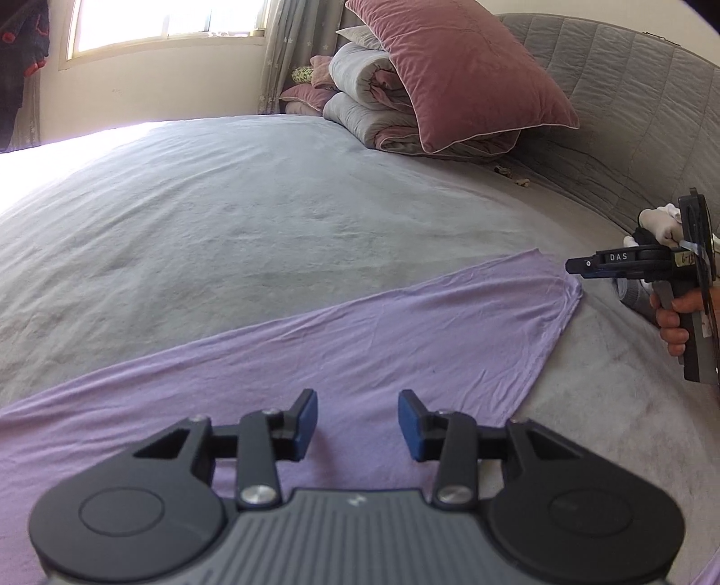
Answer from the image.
[INFO] the bed seen at x=270, y=216 or the purple cloth seen at x=360, y=342 in front: The purple cloth.
[INFO] extra camera distance the spot at pixel x=446, y=276 compared to the spot at pixel x=310, y=485: 16.9 centimetres.
[INFO] the spot at pixel x=363, y=507 camera distance: 5.6 centimetres.
[INFO] far object the spot at pixel x=217, y=87 vs the spot at pixel x=71, y=362: The spot at pixel x=217, y=87.
[INFO] the spot at pixel x=235, y=410 observed depth: 16.2 centimetres.
[INFO] measured distance the bed seen at x=270, y=216 to the purple cloth seen at x=360, y=342: 20.9 centimetres.
